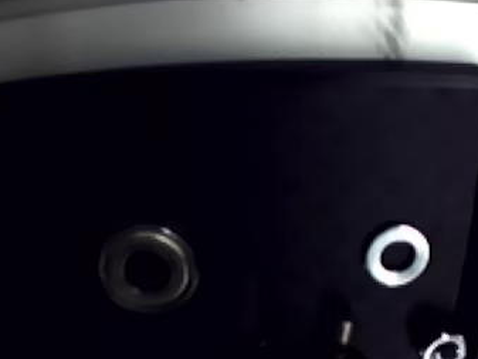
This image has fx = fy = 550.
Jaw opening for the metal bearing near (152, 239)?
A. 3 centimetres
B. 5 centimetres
A
